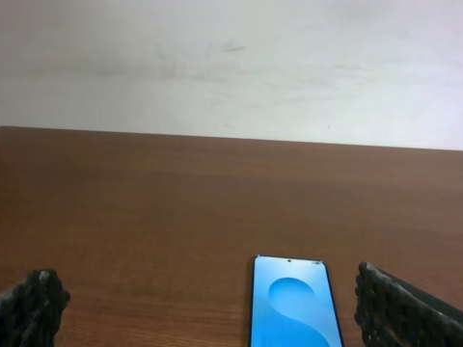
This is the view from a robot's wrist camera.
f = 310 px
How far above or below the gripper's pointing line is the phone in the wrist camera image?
16.0 cm down
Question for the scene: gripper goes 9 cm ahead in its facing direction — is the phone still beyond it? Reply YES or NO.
YES
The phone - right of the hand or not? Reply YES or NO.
YES
